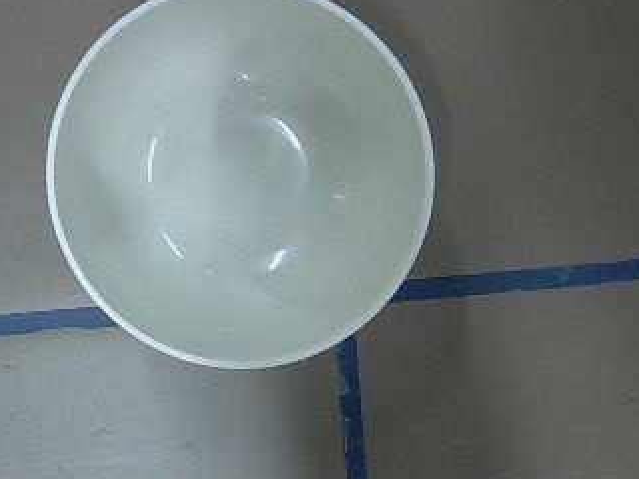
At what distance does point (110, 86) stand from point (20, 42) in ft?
0.217

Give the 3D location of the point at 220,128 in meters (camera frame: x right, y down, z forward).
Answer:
(-0.046, -0.051, 0.429)

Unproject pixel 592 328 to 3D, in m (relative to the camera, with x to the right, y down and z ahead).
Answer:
(0.127, 0.042, 0.442)

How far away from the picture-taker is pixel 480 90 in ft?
1.425

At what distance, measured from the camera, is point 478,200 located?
437 mm

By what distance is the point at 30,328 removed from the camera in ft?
1.391

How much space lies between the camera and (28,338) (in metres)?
0.424

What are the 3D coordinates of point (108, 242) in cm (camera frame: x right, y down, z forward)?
(-9.2, 0.1, 39.8)

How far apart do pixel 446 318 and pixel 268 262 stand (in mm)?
87

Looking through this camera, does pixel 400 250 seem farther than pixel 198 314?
No

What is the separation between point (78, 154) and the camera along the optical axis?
0.377m

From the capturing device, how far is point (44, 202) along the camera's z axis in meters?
0.423

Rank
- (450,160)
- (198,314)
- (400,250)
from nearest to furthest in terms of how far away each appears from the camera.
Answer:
1. (400,250)
2. (198,314)
3. (450,160)

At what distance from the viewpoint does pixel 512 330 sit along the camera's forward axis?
1.444 ft

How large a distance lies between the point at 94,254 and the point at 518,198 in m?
0.195

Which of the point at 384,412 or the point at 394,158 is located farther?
the point at 384,412

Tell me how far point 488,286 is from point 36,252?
8.30 inches

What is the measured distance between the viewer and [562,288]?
1.446ft

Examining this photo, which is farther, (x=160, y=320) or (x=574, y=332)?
(x=574, y=332)

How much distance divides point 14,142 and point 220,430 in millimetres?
165

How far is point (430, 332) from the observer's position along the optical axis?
0.438 metres

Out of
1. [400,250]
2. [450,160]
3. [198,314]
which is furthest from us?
[450,160]

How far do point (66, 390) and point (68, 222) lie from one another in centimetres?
9.9
